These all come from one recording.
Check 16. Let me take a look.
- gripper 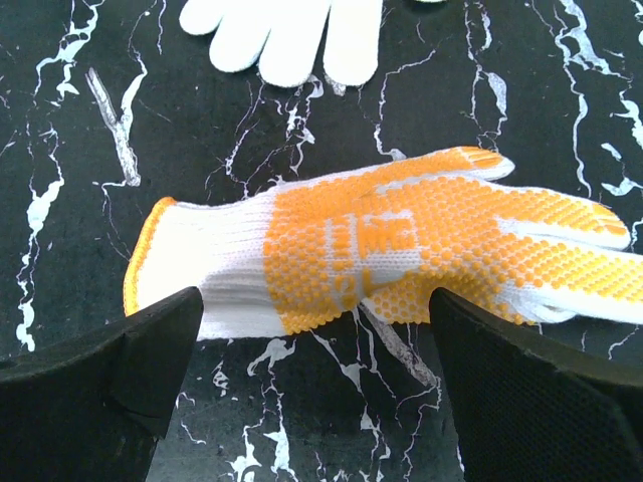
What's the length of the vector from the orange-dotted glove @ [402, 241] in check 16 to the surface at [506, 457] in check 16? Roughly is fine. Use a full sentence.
Between the orange-dotted glove @ [402, 241] in check 16 and the surface at [506, 457] in check 16, the distance is 3 inches.
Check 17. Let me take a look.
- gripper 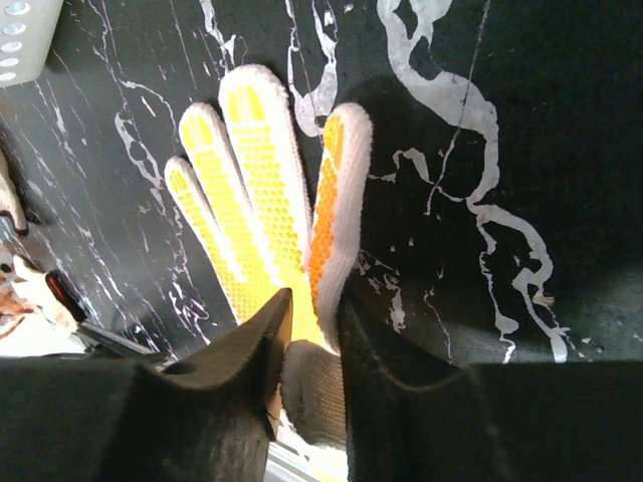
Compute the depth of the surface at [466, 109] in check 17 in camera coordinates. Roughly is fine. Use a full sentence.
The picture puts the surface at [466, 109] in check 17 at a depth of 4 inches.
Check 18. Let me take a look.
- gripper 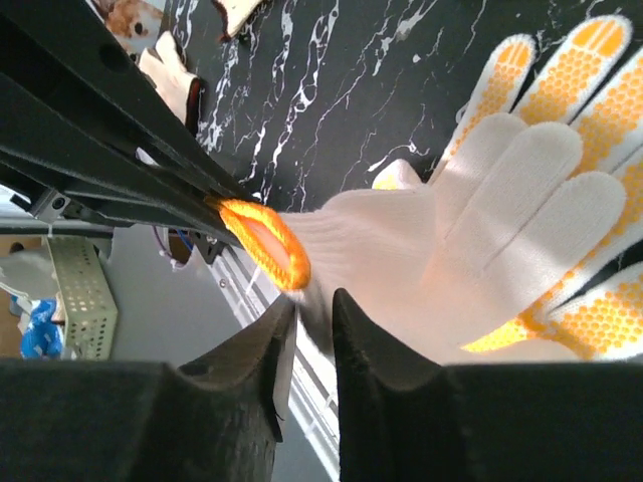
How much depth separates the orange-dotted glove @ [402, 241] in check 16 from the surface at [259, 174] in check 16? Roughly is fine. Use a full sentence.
Along the optical axis, the surface at [259, 174] in check 16 is offset behind the orange-dotted glove @ [402, 241] in check 16 by 2 inches.
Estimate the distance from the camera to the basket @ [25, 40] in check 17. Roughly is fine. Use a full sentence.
The scene depth at the basket @ [25, 40] in check 17 is 7 inches.
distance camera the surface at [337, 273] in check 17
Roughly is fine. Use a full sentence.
The picture puts the surface at [337, 273] in check 17 at a depth of 5 inches.
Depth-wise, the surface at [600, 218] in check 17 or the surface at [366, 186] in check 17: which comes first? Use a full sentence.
Between the surface at [600, 218] in check 17 and the surface at [366, 186] in check 17, the one more in the foreground is the surface at [600, 218] in check 17.
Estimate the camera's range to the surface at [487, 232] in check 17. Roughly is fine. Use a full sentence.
Relative to the camera, the surface at [487, 232] in check 17 sits at a depth of 4 inches.
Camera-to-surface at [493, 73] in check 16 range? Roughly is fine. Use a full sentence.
Measured from the camera, the surface at [493, 73] in check 16 is 8 inches away.
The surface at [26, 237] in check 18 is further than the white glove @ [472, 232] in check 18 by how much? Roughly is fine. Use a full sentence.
The surface at [26, 237] in check 18 is more remote from the camera than the white glove @ [472, 232] in check 18 by 22 inches.
